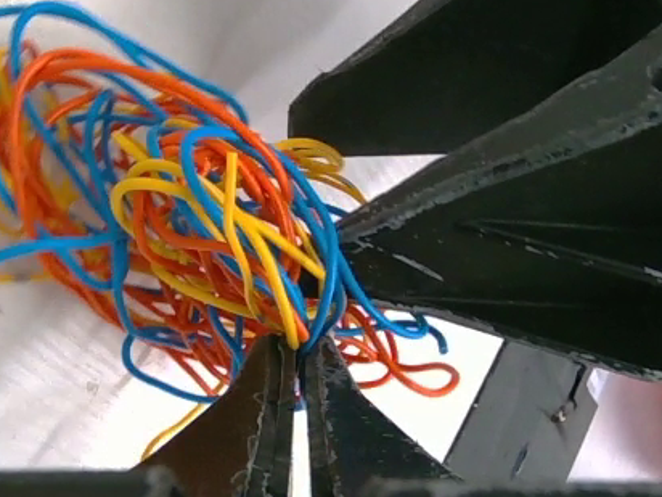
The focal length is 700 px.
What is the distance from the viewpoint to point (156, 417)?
0.620 ft

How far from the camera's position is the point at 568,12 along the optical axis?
0.548ft

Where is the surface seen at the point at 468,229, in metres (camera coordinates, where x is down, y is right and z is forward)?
(-0.004, 0.026, 0.135)

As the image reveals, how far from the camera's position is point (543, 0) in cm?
16.5

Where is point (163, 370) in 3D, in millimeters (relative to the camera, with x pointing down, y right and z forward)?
(34, -47, 188)

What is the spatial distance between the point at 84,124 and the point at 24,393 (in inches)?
2.55

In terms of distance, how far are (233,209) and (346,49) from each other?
0.113 m

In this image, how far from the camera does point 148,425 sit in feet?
0.616

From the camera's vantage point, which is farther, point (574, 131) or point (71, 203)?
point (71, 203)

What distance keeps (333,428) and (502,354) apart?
26.0 centimetres

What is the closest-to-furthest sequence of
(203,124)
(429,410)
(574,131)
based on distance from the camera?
(574,131) < (203,124) < (429,410)

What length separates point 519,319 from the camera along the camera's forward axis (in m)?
0.146

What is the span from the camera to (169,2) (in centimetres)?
17.3

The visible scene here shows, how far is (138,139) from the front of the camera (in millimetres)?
145

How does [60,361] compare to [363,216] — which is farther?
[60,361]

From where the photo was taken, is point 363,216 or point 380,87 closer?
point 363,216

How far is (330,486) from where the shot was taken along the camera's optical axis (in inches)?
2.77

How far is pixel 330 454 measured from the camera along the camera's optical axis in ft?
0.267

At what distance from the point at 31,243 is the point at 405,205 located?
7.9 centimetres

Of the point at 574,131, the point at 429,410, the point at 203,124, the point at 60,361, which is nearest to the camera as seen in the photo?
the point at 574,131

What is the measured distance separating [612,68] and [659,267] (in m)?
0.039

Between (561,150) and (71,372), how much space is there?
0.124m

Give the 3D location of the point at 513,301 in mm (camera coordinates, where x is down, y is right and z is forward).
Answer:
(11, 38, 148)
